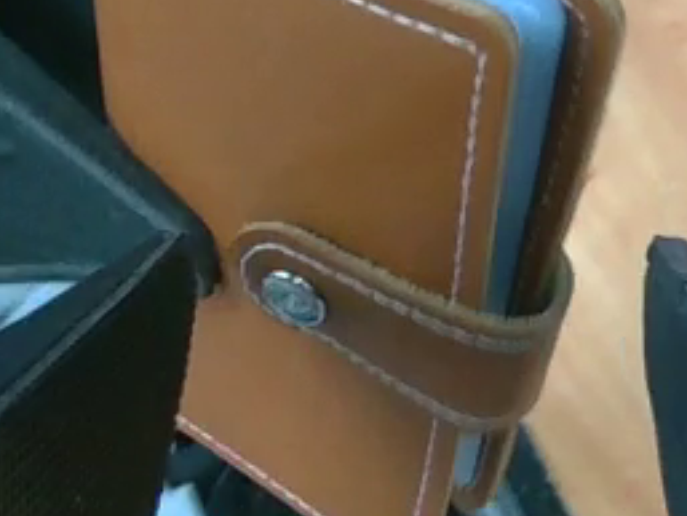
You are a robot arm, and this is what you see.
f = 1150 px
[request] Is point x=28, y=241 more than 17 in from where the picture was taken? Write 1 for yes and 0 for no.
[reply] 0
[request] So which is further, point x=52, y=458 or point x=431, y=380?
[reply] My answer is point x=431, y=380.
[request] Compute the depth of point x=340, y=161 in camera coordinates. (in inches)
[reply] It's 5.6 in away.
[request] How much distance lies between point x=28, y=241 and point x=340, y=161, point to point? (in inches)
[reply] 2.7 in or so.
